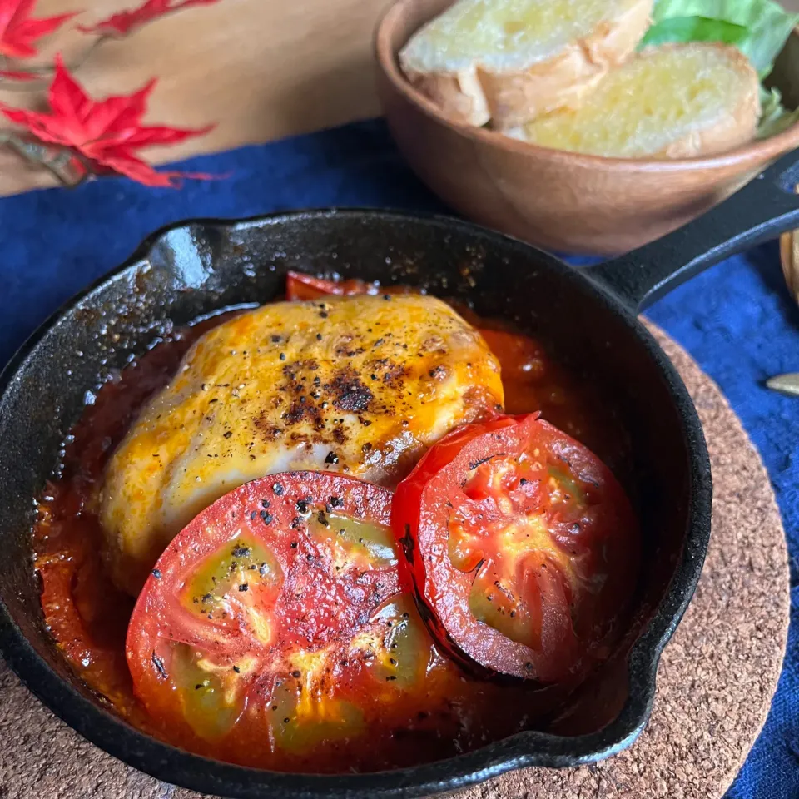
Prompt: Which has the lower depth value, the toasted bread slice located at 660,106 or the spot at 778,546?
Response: The spot at 778,546.

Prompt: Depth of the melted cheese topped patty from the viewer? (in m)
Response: 0.253 m.

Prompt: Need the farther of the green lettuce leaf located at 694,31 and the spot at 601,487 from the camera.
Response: The green lettuce leaf located at 694,31.

